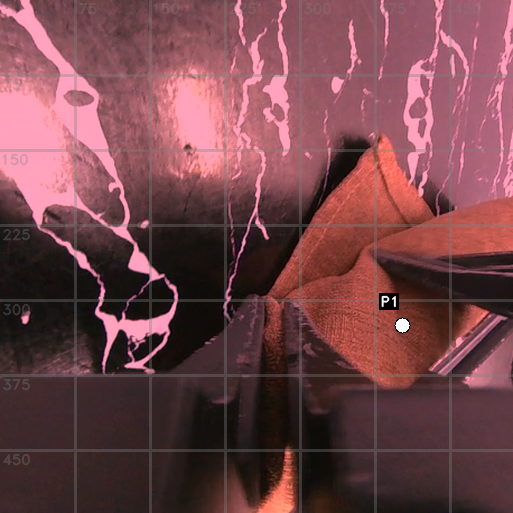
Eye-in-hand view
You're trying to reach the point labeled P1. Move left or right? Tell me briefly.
I'm going with right.

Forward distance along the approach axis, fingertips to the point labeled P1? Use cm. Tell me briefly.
Still 0.8 cm.

